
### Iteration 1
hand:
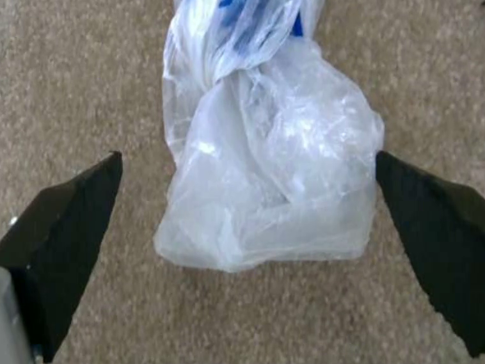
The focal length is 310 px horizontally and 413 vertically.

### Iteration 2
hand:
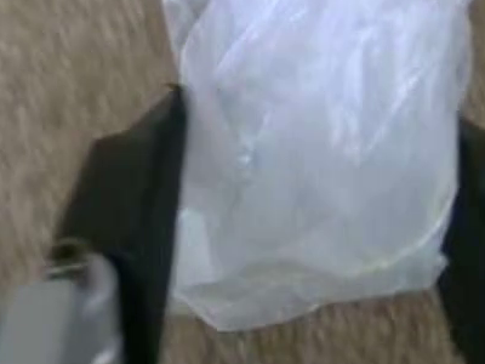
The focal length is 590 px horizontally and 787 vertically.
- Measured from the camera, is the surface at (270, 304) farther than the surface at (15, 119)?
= No
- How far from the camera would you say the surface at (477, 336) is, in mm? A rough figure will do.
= 98
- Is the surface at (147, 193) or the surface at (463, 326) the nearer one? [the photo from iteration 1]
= surface at (463, 326)
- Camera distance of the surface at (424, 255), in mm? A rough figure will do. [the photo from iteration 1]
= 100
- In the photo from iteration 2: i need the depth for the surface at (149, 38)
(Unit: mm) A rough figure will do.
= 162
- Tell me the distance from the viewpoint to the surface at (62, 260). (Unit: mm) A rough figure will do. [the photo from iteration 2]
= 83
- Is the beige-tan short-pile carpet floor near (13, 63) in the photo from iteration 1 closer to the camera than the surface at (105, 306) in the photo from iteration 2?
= No
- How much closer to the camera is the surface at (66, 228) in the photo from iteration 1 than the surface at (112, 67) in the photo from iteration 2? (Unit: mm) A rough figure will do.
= 80
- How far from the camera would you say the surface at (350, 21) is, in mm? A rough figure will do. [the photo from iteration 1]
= 180
